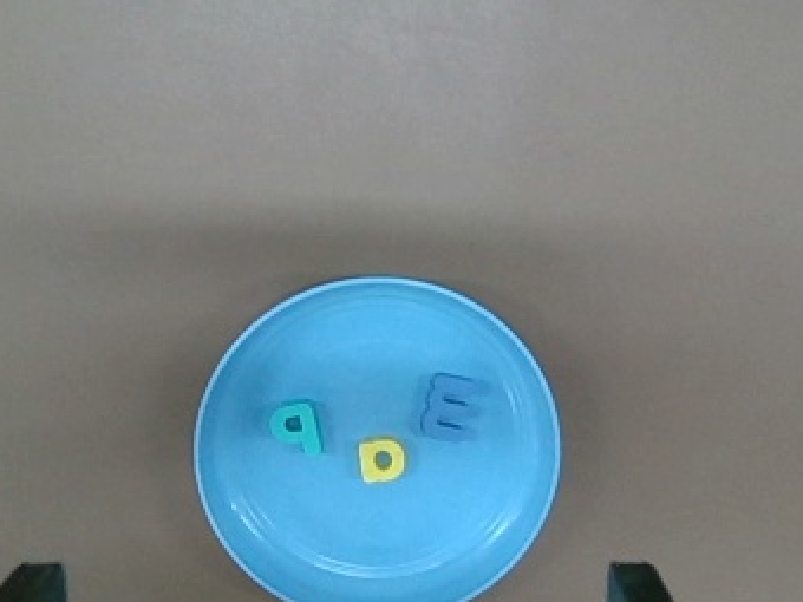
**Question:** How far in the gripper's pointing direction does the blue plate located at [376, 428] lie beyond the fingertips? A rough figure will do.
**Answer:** 0.34m or so.

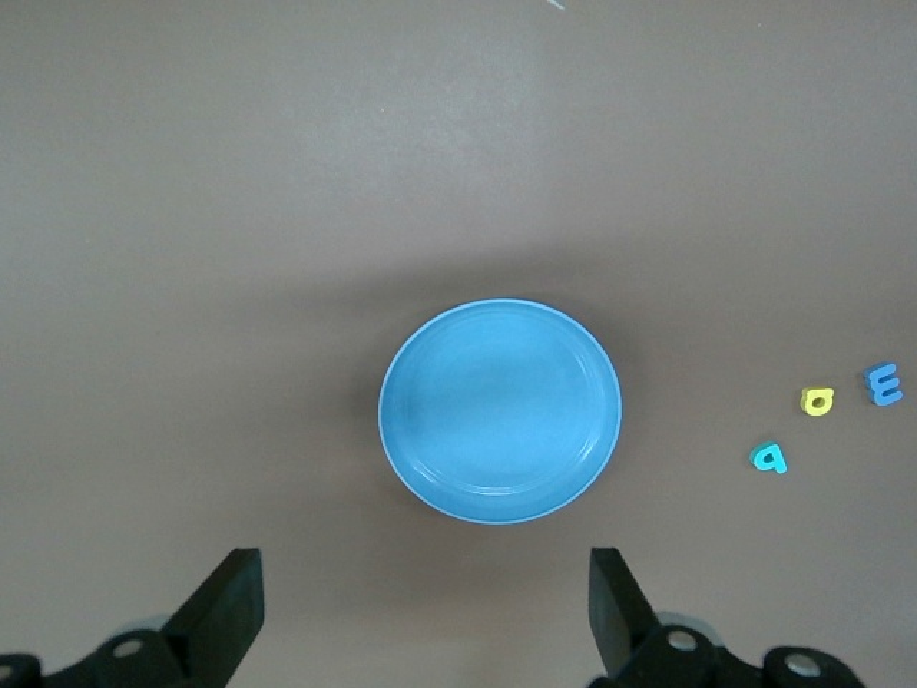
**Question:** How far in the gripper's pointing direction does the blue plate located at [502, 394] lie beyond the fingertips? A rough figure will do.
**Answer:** 0.30m or so.

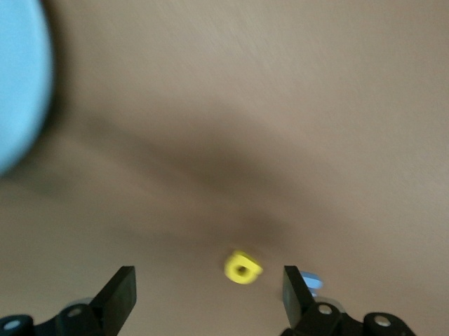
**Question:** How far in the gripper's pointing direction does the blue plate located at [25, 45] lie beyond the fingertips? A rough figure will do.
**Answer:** 0.02m or so.

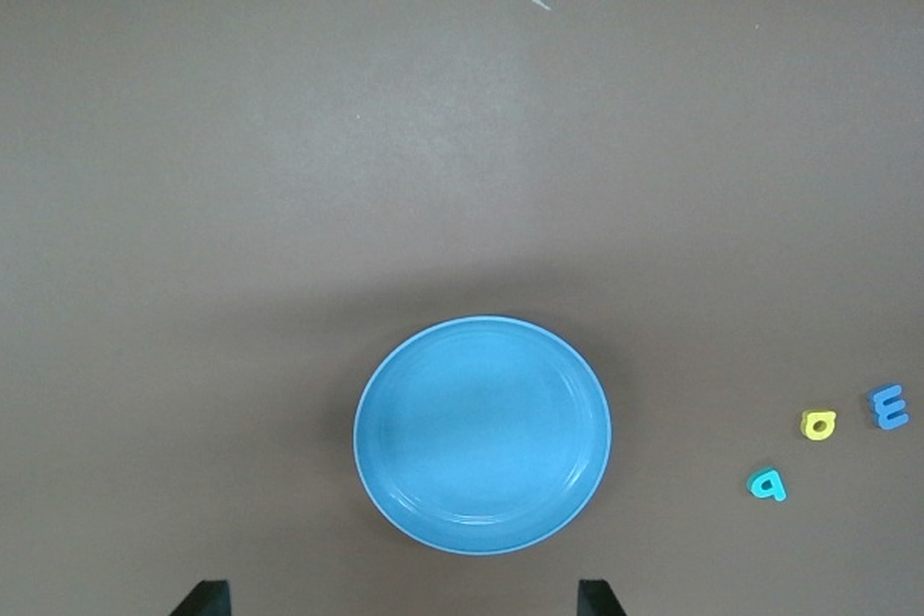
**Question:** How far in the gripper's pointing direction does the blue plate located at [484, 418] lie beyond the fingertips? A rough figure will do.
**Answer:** 0.30m or so.

